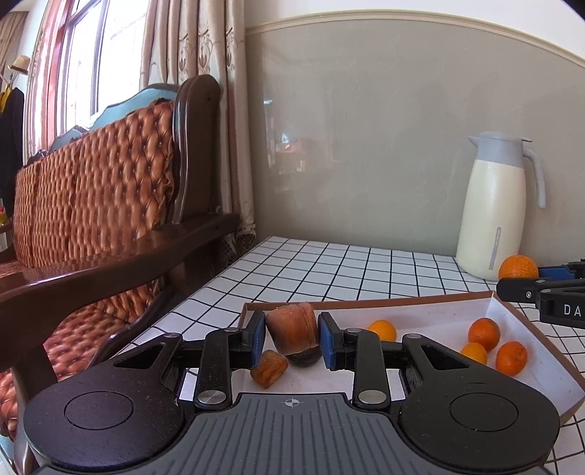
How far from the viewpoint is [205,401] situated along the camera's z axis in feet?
0.192

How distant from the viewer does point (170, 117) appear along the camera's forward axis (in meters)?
0.507

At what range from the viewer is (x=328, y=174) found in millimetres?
616

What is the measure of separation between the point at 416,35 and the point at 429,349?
2.197 ft

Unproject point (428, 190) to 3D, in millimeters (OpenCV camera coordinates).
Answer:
(304, -138, 544)

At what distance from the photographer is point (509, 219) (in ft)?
1.220

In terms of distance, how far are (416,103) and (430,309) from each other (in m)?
0.451

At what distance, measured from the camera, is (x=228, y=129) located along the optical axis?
0.603m

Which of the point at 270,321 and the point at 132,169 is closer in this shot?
the point at 270,321

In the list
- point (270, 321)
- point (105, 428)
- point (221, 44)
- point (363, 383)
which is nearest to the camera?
point (105, 428)

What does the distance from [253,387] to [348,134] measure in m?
0.543

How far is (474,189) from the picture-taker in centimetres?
41.3

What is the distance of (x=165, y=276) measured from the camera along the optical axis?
0.543 metres

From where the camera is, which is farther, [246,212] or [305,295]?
[246,212]

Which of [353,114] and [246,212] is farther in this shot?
[246,212]

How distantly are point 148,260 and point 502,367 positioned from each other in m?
0.492

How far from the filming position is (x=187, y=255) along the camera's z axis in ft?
1.545

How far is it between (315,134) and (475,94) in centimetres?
39.6

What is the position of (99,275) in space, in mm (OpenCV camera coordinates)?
(-252, 30, 294)

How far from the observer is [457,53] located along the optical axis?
40.3cm

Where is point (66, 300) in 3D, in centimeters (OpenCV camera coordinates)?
(-27.2, 5.7, 24.3)

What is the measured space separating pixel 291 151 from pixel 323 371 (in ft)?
1.710

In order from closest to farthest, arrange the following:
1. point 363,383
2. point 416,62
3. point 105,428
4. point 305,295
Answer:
point 105,428, point 363,383, point 305,295, point 416,62
